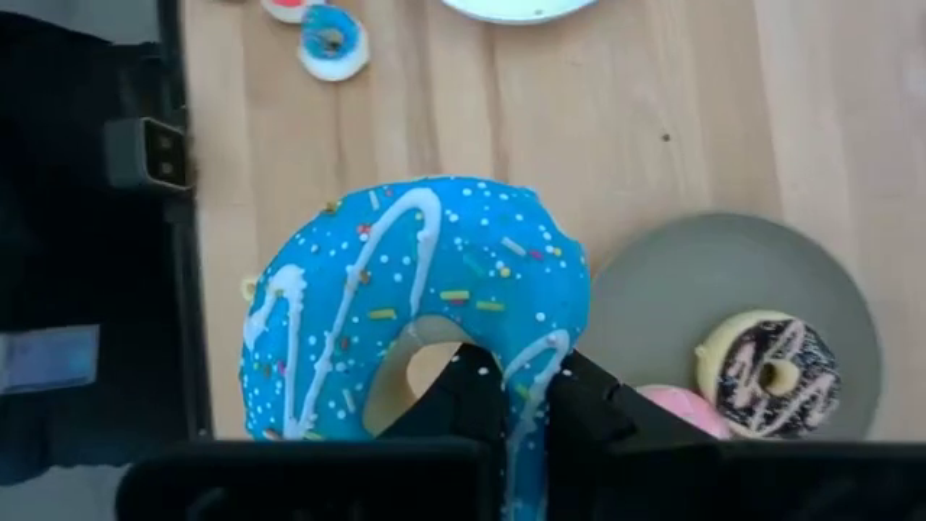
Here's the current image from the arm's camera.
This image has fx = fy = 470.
Need depth of the sprinkled dark brown donut seen at (766, 372) from the camera. Report lengths in cm. Answer: 29.7
Work out how far the sprinkled dark brown donut seen at (766, 372) is from the large blue donut seen at (420, 313). Report lengths in cm. Answer: 29.7
Please check if the sprinkled dark brown donut seen at (766, 372)'s width goes beyond 13 centimeters. Answer: no
Could you estimate how far the large blue donut seen at (420, 313) is from the camera, in cm? Answer: 8.9
